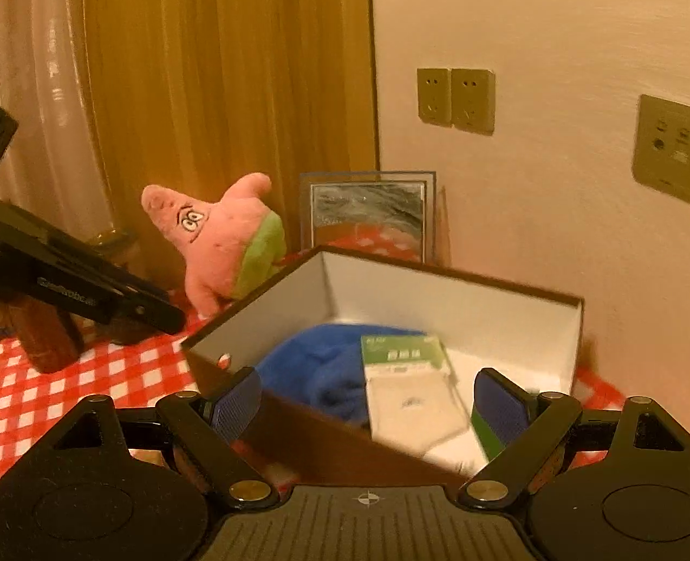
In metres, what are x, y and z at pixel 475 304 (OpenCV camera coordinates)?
(0.149, 0.028, 0.446)

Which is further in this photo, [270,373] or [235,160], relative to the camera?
[235,160]

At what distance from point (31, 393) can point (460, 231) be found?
72.7cm

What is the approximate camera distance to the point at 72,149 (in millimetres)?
516

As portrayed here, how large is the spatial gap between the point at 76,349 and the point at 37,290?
1.580ft

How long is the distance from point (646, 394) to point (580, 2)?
0.445m

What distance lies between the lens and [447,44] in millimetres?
508

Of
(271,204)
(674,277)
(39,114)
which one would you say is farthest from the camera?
(271,204)

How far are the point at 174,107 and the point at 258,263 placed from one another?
292mm

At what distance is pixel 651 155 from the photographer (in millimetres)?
294

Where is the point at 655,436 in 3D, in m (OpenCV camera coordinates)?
(0.070, 0.036, 0.067)

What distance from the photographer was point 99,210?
0.578 metres

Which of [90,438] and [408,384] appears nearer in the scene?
[90,438]

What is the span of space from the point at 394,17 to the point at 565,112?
0.380 m

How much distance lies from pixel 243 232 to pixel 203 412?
0.520 m

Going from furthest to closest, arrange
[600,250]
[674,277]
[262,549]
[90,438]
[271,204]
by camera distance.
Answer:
[271,204] > [600,250] > [674,277] > [90,438] > [262,549]

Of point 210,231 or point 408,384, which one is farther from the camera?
point 210,231

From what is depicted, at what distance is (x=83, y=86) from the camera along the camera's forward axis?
48.3 cm

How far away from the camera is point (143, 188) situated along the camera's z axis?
0.600m

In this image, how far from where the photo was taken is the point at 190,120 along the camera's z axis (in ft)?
1.938

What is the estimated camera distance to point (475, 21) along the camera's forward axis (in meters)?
0.444

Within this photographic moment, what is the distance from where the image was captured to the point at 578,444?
7.9 cm

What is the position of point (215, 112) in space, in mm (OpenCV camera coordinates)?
(-217, -276, 605)
